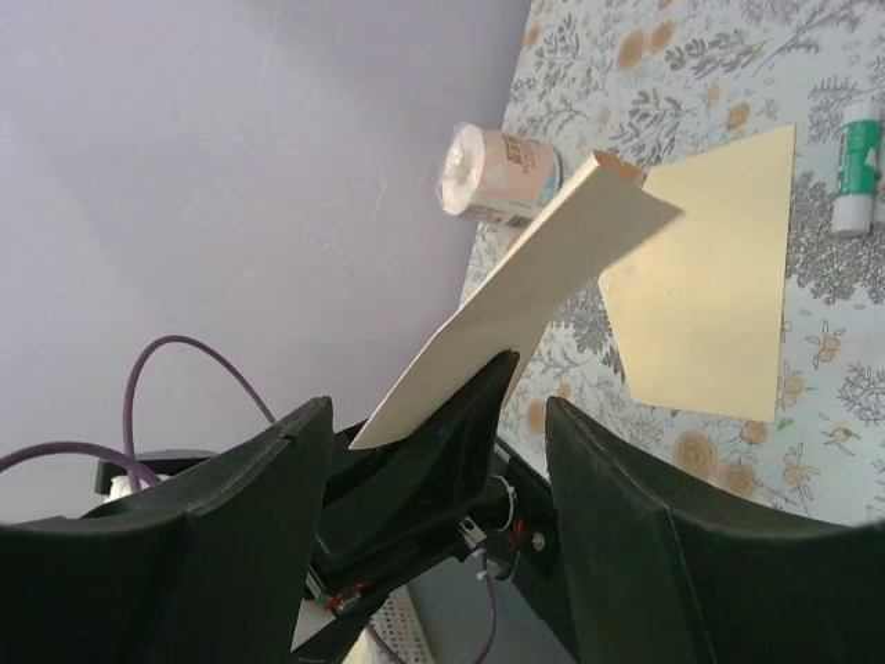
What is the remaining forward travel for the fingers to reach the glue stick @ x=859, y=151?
22.4 centimetres
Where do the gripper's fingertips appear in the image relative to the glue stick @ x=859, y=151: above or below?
Below
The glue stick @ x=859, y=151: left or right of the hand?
Right
